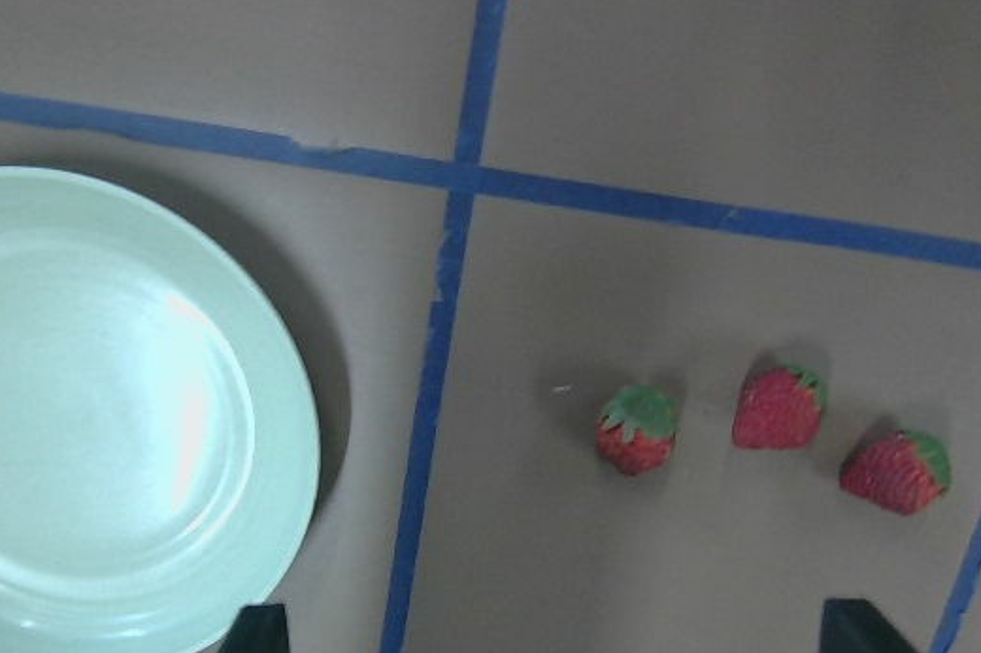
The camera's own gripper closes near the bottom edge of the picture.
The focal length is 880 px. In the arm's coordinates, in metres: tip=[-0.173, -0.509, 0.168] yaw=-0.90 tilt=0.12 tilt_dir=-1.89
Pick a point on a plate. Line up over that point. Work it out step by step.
Plate: pixel (93, 431)
Going straight down, the gripper lands at: (497, 365)
Offset right in the picture ≈ -0.156 m
Offset up in the picture ≈ -0.022 m
Picture right, in the arm's axes = (cos(yaw), sin(yaw)) = (cos(-0.90), sin(-0.90)) = (0.622, -0.783)
Picture up, in the arm's axes = (-sin(yaw), cos(yaw)) = (0.783, 0.622)
Move = offset right × picture right + offset up × picture up = -0.156 × (0.622, -0.783) + (-0.022) × (0.783, 0.622) = (-0.114, 0.108) m
Target = tip + move = (-0.173, -0.509) + (-0.114, 0.108) = (-0.287, -0.401) m
Length of the move = √((-0.114)² + 0.108²) = 0.157 m
Lined up to begin with (within 0.02 m)? 0.157 ≥ 0.02, so no
